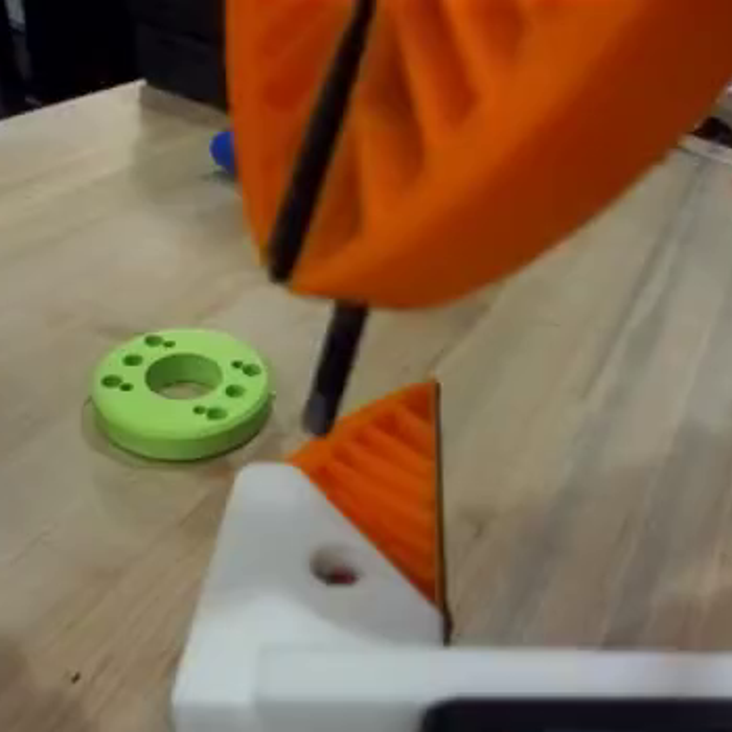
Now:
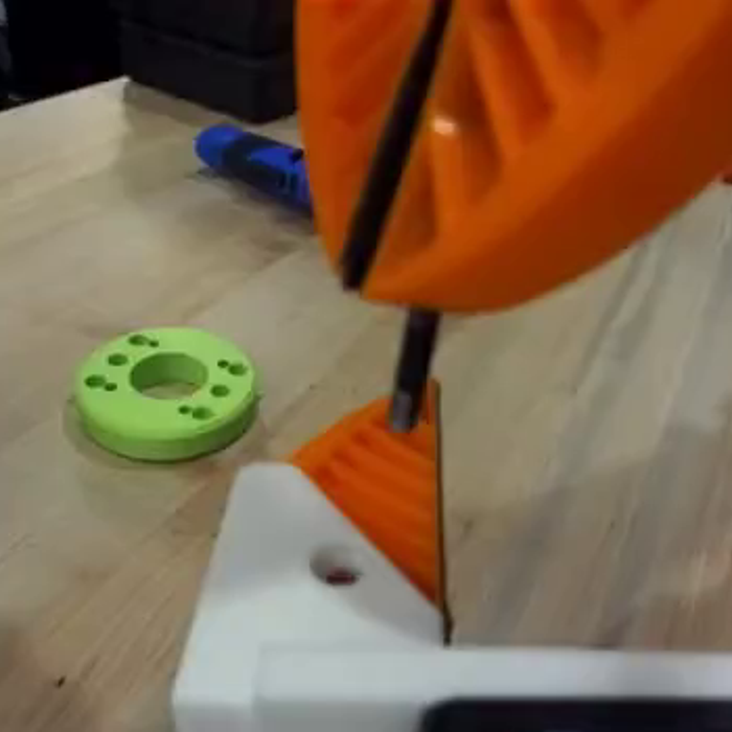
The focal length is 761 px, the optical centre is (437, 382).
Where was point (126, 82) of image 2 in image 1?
[142, 85]
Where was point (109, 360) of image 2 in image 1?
[125, 361]
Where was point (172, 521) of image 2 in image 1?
[186, 521]
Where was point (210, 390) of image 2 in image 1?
[224, 390]
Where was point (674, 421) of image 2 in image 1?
[687, 424]
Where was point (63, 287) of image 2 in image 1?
[80, 288]
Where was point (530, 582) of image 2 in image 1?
[541, 584]
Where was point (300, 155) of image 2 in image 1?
hidden
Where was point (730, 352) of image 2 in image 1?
out of view
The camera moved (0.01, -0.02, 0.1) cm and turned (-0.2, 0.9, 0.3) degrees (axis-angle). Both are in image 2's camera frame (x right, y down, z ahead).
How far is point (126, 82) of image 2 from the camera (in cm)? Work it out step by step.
Match in image 1: (142, 85)
Lens distortion: small
Corrected for the turn = (142, 85) rotated by (0.2, -0.9, -0.3) degrees = (126, 82)
Disparity in x = 126 − 126 = 0 px, too small to triangulate
Depth by eye ≈ 75.3 cm
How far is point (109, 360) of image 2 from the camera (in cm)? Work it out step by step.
Match in image 1: (125, 361)
Lens distortion: small
Corrected for the turn = (125, 361) rotated by (0.2, -0.9, -0.3) degrees = (111, 360)
Disparity in x = 111 − 109 = 2 px, too small to triangulate
Depth by eye ≈ 39.8 cm
